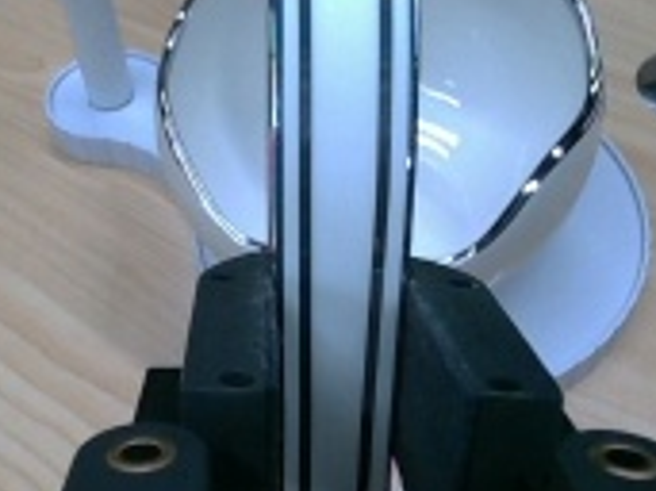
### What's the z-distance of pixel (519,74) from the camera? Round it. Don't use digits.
twenty-eight centimetres

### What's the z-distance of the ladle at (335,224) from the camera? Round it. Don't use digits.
nine centimetres

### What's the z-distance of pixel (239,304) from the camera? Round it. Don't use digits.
nine centimetres

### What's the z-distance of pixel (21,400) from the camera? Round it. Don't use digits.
twenty-eight centimetres

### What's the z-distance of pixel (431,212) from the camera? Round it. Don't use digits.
thirty centimetres

